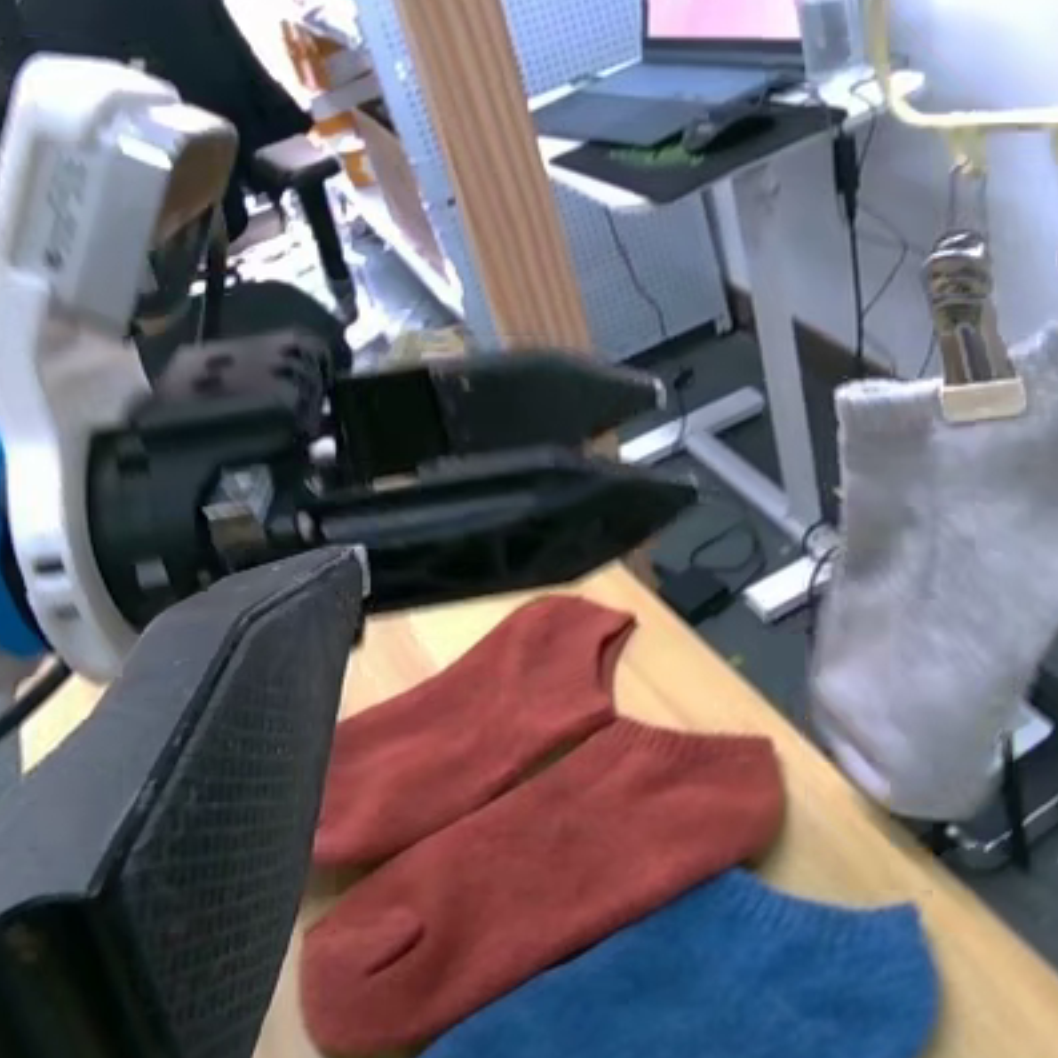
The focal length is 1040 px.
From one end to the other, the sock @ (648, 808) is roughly 19.1 centimeters.
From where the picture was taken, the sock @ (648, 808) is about 40.0 centimeters away.
